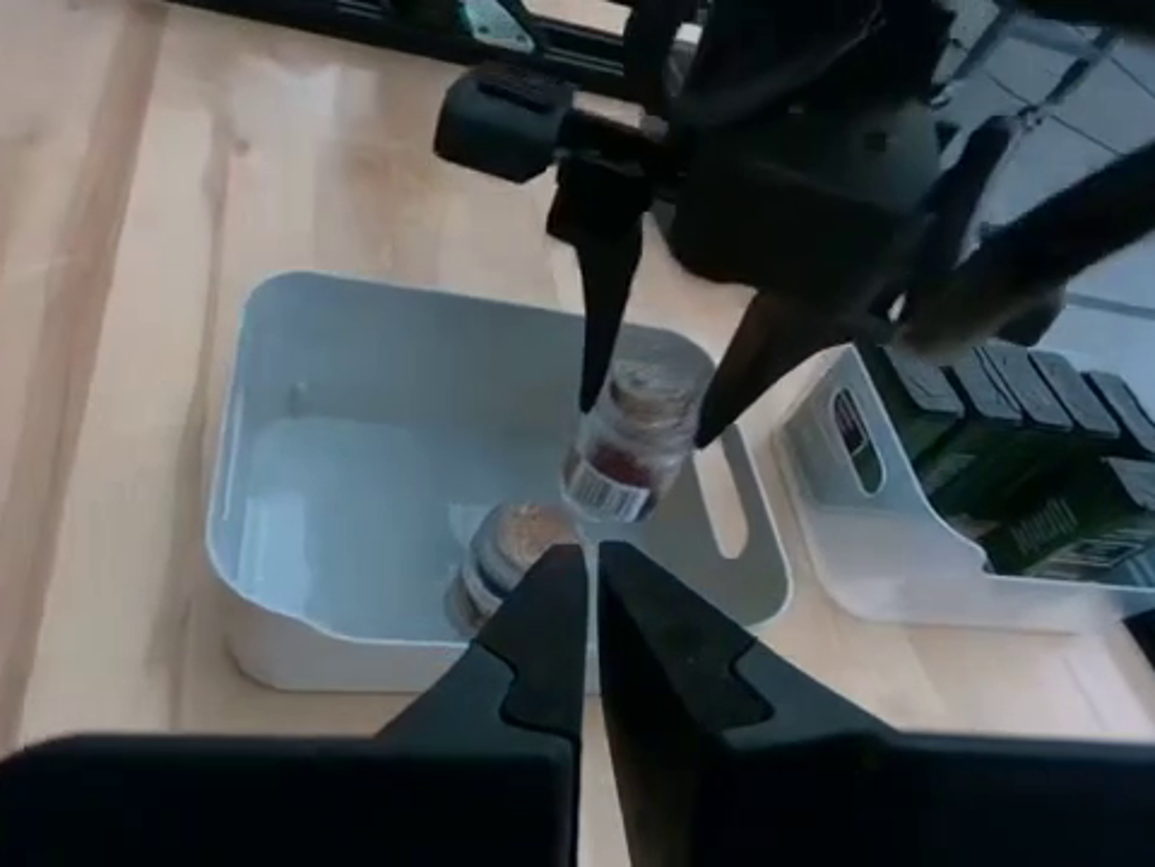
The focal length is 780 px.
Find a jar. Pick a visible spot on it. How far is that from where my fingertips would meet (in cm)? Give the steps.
Where the fingertips would meet: at (589, 569), depth ≈ 10.9 cm
Jar: at (634, 444), depth ≈ 27.2 cm
Ahead = object depth - fingertip depth = 27.2 - 10.9 = 16.3 cm
Right of the fingertips ≈ 3.1 cm
Down from the fingertips ≈ -1.6 cm
Straight-line distance = √(ahead² + right² + down²) = √(16.3² + 3.1² + (-1.6)²) = 16.7 cm
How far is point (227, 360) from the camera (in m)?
0.356
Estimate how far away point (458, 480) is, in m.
0.355
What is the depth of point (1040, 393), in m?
0.384
